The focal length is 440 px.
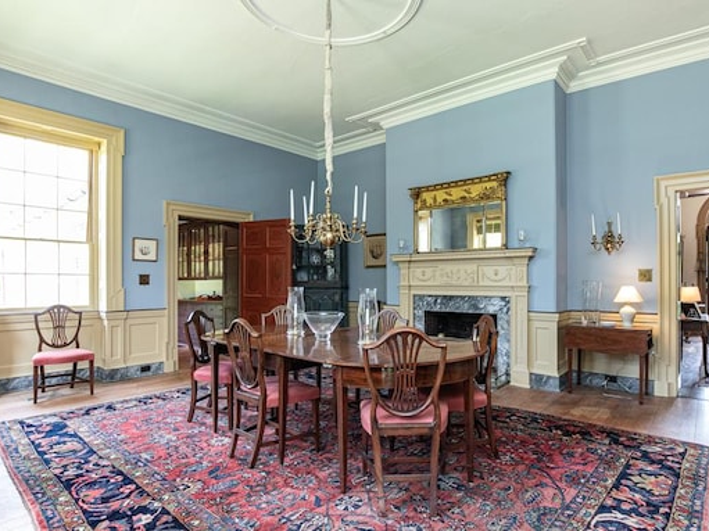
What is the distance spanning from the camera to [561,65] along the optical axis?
4.45 m

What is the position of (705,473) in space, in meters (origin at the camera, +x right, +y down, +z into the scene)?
(2.11, 1.25, 2.52)

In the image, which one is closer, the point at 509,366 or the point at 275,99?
the point at 509,366

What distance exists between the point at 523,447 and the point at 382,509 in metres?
1.30

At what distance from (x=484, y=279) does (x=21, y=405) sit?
4.79 meters

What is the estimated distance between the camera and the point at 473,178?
17.0 ft

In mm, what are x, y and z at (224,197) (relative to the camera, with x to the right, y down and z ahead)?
(-1844, -974, 6501)

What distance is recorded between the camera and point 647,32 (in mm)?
3942

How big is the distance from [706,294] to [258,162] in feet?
30.9

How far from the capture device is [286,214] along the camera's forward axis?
7.40 m

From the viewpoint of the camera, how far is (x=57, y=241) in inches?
211

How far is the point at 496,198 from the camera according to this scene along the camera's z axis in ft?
16.4

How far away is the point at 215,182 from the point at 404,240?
278 centimetres

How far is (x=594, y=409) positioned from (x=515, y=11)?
357cm

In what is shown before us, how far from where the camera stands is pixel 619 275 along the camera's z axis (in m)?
4.55

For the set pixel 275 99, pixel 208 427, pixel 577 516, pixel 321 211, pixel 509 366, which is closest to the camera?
pixel 577 516

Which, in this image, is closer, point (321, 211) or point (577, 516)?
point (577, 516)

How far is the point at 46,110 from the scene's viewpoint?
5024 mm

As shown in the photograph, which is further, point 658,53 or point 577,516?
point 658,53

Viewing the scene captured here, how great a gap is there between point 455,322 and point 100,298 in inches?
170

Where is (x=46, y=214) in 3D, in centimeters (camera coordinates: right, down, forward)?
(-347, -58, 531)

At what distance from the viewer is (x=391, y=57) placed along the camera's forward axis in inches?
180

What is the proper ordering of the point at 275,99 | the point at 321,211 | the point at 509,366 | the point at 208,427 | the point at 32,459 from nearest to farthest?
1. the point at 32,459
2. the point at 208,427
3. the point at 509,366
4. the point at 275,99
5. the point at 321,211
